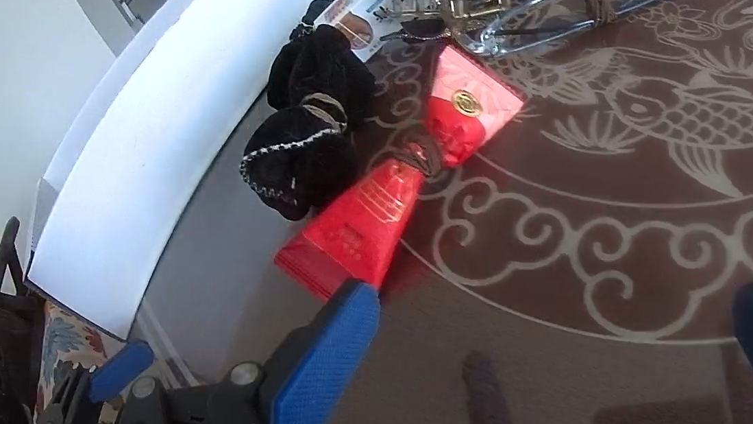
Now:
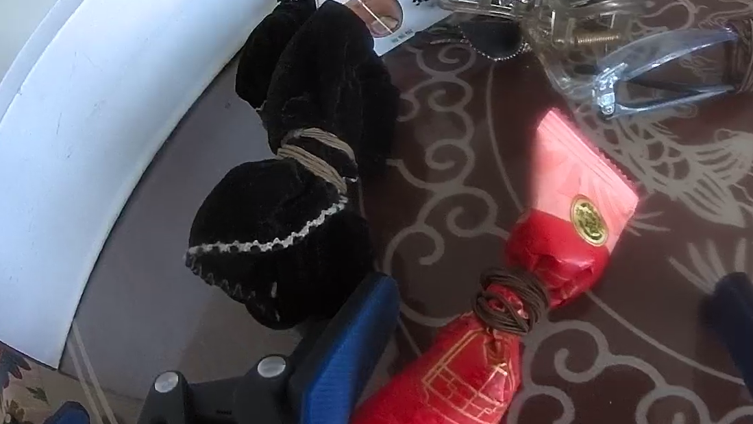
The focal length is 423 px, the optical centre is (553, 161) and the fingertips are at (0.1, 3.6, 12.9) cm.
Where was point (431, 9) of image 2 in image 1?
[390, 23]
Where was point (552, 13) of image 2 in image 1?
[451, 2]
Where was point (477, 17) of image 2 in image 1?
[415, 19]
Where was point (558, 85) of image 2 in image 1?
[470, 49]
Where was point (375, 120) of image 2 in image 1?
[356, 89]
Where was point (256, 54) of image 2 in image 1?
[280, 72]
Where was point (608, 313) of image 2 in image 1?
[496, 168]
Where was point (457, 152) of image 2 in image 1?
[411, 103]
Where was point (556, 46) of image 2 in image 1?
[456, 22]
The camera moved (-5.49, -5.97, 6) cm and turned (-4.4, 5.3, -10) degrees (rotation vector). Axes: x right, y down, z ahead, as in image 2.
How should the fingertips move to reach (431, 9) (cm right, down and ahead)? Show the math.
Same point in image 1: (390, 23)
Lens distortion: too large to triangulate
Depth by eye ≈ 16.8 cm
Right of the camera ≈ -5.2 cm
Down from the camera ≈ -6.5 cm
From the fingertips = (right, down, depth) - fingertips = (-5.2, -6.5, 16.8) - (0.1, 3.6, 12.9) = (-5.3, -10.1, 3.9) cm
If I closed now, would that point be between the fingertips? no
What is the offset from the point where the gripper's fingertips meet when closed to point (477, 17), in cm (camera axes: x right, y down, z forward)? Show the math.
Same point in image 1: (415, 19)
Lens distortion: too large to triangulate
Depth by eye ≈ 14.5 cm
Right of the camera ≈ -2.7 cm
Down from the camera ≈ -5.2 cm
From the fingertips = (right, down, depth) - fingertips = (-2.7, -5.2, 14.5) - (0.1, 3.6, 12.9) = (-2.8, -8.8, 1.6) cm
If I closed now, would that point be between the fingertips? no
